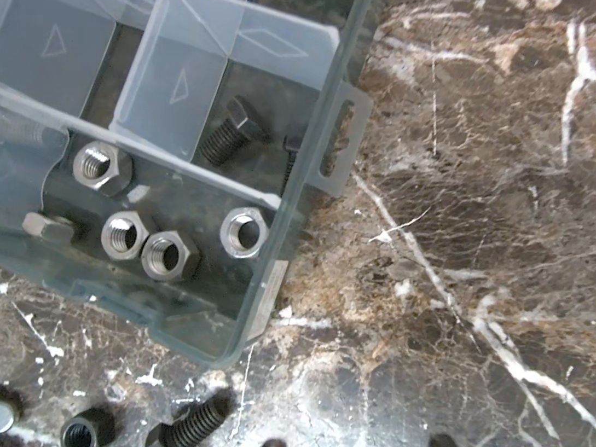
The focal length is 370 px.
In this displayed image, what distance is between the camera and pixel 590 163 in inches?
6.42

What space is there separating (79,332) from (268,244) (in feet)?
0.458

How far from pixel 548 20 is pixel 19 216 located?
11.56 inches

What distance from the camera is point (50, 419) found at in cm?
22.1

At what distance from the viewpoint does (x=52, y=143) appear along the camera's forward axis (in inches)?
8.94

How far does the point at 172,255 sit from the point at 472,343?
162mm

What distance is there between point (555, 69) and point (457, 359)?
0.146m

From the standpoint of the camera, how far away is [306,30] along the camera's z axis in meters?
0.150

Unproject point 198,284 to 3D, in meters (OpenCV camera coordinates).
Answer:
(-0.051, 0.031, 0.207)

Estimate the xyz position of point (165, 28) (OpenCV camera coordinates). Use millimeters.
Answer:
(-53, -75, 169)

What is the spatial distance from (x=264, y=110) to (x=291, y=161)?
31mm

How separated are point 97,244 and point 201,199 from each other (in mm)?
63

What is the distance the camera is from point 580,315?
0.508 ft

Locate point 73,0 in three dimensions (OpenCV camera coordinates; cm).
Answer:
(-10.8, -10.3, 21.2)

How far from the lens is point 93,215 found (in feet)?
0.746

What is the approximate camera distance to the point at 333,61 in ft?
0.496

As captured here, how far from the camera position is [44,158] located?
226 millimetres

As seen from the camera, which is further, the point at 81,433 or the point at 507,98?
the point at 81,433

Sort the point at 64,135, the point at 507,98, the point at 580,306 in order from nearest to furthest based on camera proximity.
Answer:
the point at 580,306
the point at 507,98
the point at 64,135

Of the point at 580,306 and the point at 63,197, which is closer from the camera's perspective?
the point at 580,306

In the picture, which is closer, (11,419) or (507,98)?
(507,98)

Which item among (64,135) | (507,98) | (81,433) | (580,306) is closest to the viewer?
(580,306)

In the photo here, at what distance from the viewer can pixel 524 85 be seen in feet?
0.580
